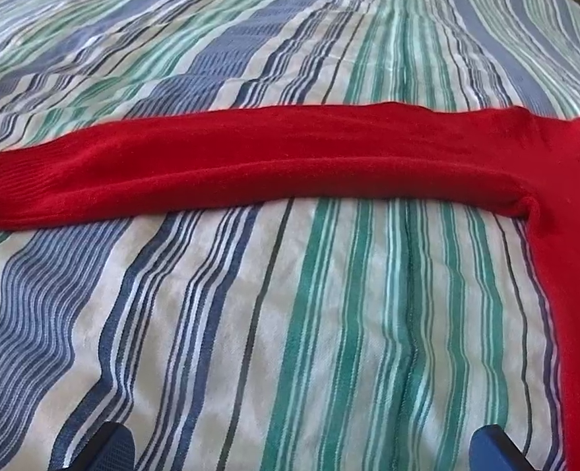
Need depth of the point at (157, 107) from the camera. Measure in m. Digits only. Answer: 0.262
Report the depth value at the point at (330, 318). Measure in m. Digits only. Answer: 0.160
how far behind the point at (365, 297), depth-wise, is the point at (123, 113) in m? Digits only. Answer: 0.085
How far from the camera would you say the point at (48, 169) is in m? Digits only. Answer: 0.205
